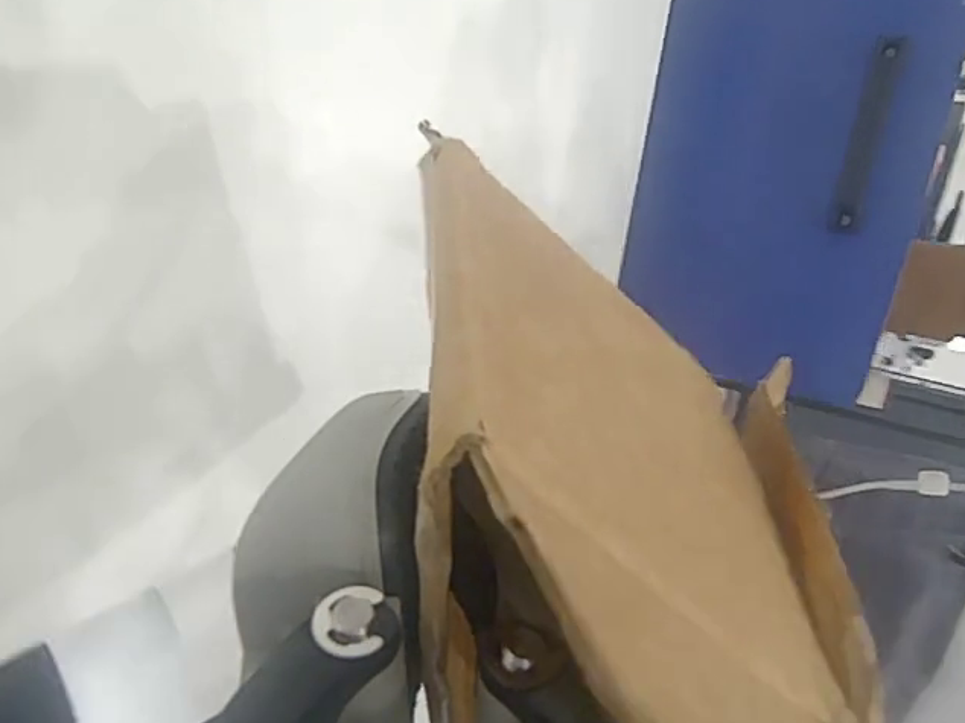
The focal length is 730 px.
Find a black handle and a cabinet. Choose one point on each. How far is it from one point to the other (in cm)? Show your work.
Black handle: pixel (865, 130), depth: about 53.6 cm
Cabinet: pixel (766, 117), depth: about 57.4 cm
Difference across the image: about 6.5 cm
Depth difference = 57.4 - 53.6 = 3.8 cm
Straight-line distance = sqrt(difference across the image^2 + depth difference^2) = sqrt(6.5^2 + 3.8^2) = 7.5 cm
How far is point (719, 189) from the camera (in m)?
0.60
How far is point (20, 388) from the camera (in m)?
0.19
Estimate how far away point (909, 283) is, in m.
0.65
